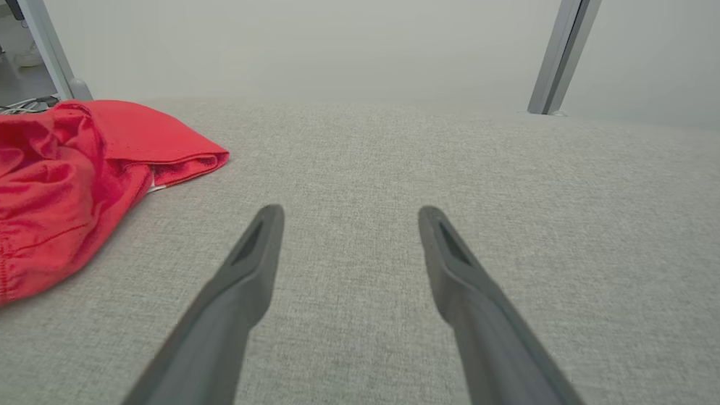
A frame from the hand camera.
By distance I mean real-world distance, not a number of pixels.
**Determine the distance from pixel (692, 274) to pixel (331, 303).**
8.0 inches

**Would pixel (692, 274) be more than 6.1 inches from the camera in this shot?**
Yes

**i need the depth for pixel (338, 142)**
12.4 inches

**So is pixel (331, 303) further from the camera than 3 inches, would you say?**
Yes

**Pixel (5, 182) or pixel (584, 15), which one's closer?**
Pixel (5, 182)

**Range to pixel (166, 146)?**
10.6 inches

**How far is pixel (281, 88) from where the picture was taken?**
28.1 inches

